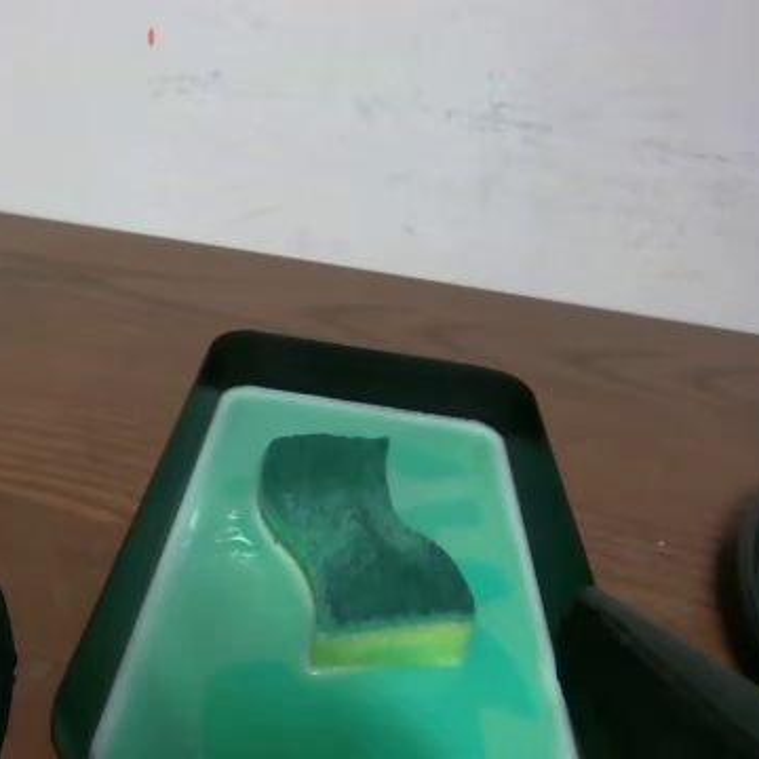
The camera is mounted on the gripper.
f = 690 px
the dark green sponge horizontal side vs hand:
right
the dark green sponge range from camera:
11.6 in
